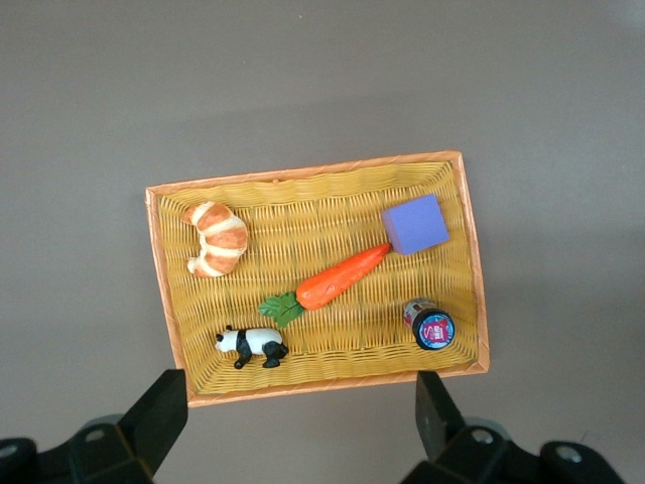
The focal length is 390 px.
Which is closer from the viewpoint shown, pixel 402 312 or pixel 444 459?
pixel 444 459

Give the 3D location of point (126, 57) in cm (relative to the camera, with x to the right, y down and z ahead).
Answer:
(-27.3, -25.8, 53.0)

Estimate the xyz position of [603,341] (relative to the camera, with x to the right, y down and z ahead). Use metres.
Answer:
(0.403, 0.138, 0.562)

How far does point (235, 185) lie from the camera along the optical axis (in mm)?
490

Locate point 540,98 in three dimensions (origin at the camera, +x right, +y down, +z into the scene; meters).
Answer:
(0.298, -0.205, 0.537)

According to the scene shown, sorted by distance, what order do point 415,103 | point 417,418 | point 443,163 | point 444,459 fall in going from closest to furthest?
point 444,459 → point 417,418 → point 443,163 → point 415,103

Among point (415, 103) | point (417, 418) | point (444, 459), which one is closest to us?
point (444, 459)

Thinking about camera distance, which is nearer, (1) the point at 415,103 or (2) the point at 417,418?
(2) the point at 417,418

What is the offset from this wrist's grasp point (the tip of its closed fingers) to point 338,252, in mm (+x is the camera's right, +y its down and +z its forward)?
(28, -54, 381)

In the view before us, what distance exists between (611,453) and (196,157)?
0.733 metres

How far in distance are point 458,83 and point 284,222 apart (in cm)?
30.6

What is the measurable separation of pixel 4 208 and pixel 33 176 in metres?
0.061

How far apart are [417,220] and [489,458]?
400mm

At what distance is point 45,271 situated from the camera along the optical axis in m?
0.549

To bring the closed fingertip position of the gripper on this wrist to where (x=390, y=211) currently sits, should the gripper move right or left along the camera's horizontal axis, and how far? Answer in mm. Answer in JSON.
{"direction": "right", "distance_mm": 90}

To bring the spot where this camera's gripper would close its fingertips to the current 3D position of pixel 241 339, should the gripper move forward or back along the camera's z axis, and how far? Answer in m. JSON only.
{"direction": "forward", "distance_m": 0.358}

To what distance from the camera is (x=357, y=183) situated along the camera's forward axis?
507mm

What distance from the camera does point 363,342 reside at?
54.9 centimetres

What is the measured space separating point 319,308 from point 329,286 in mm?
42

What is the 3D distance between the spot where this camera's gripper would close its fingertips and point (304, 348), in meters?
0.396

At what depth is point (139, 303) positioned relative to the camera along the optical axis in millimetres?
552

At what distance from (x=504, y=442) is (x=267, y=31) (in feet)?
1.845

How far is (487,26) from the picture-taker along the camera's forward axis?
1.738 ft

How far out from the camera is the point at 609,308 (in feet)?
1.832

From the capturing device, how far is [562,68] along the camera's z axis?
0.534 m

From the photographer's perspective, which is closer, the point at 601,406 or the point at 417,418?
the point at 417,418

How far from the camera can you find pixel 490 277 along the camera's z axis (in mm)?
554
